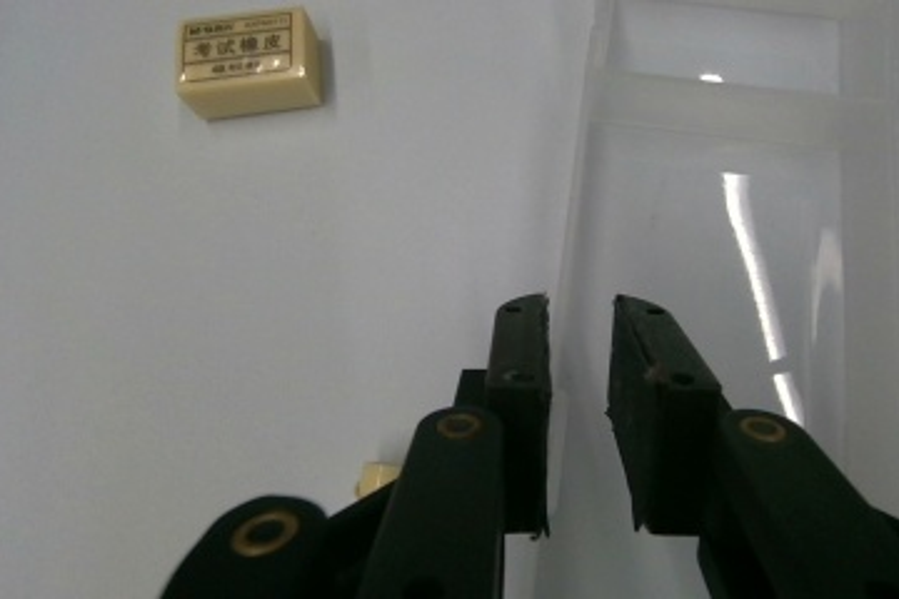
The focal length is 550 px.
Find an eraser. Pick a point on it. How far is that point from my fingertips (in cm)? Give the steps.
Where the fingertips would meet: pixel (566, 331), depth ≈ 11.2 cm
Eraser: pixel (250, 61), depth ≈ 13.5 cm
Forward = object depth − fingertip depth = 13.5 − 11.2 = 2.3 cm
Right of the fingertips ≈ -7.7 cm
Down from the fingertips ≈ -6.6 cm
Distance = √(forward² + right² + down²) = √(2.3² + (-7.7)² + (-6.6)²) = 10.4 cm
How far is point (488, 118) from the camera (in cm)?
14.4
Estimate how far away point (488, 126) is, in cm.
14.3
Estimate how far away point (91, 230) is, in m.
0.138
